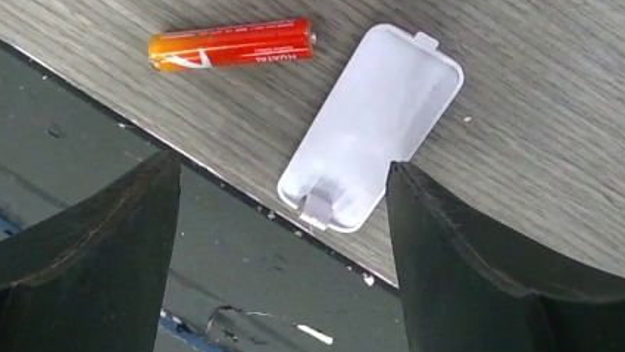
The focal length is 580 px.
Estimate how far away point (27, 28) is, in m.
0.164
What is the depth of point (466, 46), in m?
0.145
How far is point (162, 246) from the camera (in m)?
0.131
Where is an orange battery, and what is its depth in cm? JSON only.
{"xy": [231, 44], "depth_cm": 14.5}
